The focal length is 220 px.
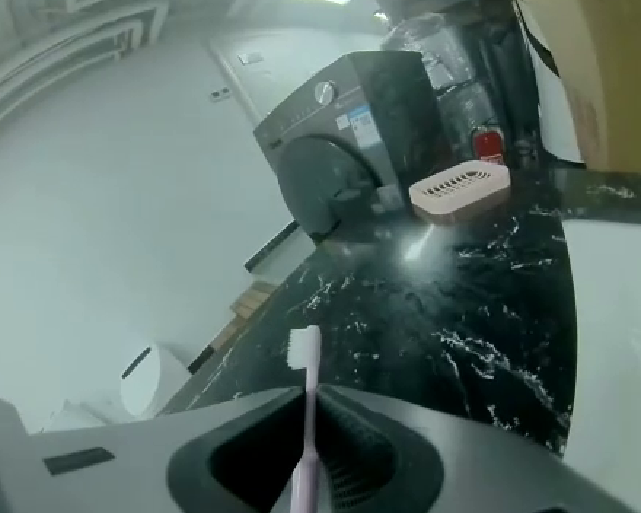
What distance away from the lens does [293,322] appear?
0.209 meters

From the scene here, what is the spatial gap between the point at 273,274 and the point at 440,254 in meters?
1.576

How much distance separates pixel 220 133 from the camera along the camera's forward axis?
1702mm

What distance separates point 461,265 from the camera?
171mm

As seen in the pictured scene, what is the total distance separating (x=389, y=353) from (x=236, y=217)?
1.904 metres

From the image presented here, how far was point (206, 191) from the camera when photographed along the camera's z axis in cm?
165.1

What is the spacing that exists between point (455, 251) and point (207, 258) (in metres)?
1.815

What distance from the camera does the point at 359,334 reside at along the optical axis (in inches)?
6.49

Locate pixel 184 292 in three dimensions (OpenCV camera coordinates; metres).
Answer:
(-1.071, 0.267, 1.542)

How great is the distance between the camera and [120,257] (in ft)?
4.042

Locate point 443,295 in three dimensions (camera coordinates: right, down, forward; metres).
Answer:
(0.096, 0.029, 0.157)

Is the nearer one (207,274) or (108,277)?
(108,277)

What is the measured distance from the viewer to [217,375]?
191 mm

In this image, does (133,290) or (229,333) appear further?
(229,333)

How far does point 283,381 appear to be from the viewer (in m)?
0.155

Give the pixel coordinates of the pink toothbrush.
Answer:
(311,349)

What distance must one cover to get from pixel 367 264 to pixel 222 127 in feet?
6.814

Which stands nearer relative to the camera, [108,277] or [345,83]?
[345,83]
